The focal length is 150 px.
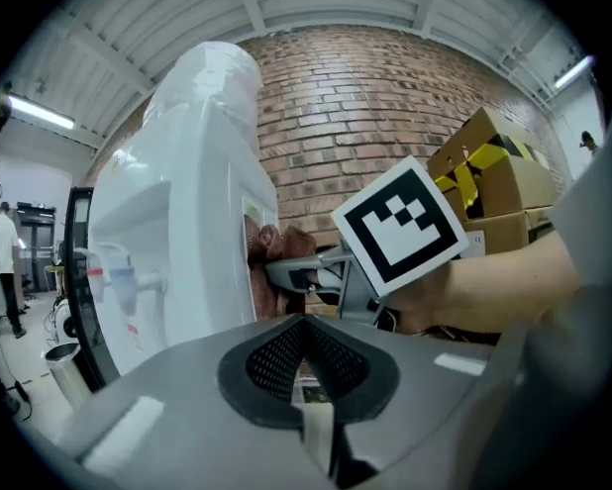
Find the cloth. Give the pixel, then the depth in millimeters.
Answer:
(271, 248), 181 millimeters

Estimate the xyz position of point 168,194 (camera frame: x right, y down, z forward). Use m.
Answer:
(-0.110, -0.040, 0.090)

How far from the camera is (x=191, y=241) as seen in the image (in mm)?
88

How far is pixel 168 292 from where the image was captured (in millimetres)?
120

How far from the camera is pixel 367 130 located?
46.7cm

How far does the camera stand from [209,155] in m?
0.105

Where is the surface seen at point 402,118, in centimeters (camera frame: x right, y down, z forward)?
(41.3, -53.2, 44.8)

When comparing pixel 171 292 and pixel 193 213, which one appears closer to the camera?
pixel 193 213

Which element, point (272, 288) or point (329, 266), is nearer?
point (329, 266)

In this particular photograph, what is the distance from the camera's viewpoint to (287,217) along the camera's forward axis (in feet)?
1.639

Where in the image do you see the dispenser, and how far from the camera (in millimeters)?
(182, 236), 88 millimeters

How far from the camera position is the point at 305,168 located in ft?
1.623

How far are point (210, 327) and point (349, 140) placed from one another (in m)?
0.637

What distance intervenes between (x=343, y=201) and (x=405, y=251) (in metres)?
0.415

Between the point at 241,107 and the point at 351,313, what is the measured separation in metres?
0.389

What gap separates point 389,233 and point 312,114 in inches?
25.74

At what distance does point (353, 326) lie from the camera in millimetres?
71

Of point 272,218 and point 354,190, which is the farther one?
point 354,190

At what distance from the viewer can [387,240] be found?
0.332ft
